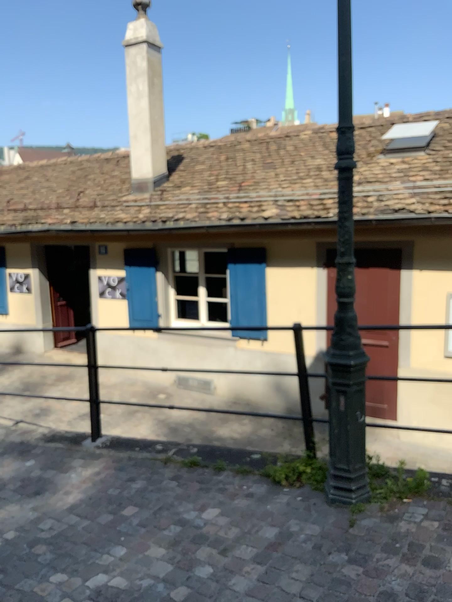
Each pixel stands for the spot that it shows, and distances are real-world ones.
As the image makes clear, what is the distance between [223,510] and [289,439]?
920mm

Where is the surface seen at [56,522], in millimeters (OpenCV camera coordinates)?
(-1025, 1342, 3062)

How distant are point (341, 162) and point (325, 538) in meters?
1.95

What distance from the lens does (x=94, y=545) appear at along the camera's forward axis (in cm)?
276

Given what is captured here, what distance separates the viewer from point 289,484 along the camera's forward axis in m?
3.17

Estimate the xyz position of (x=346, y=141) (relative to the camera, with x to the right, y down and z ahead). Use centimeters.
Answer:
(64, -84, 272)

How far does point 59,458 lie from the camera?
163 inches

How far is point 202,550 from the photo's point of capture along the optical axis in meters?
2.62

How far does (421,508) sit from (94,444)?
2.72 m

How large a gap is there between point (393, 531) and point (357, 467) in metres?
0.38

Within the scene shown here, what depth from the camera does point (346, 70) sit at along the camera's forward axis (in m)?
2.66

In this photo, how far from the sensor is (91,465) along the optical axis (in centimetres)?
390

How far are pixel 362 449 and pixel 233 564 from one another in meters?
0.97

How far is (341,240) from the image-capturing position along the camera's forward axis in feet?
9.11

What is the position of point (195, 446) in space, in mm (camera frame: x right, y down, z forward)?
(-245, 1147, 3953)

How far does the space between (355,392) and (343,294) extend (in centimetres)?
55

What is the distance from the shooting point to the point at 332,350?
2801mm

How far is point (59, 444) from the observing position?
14.7ft
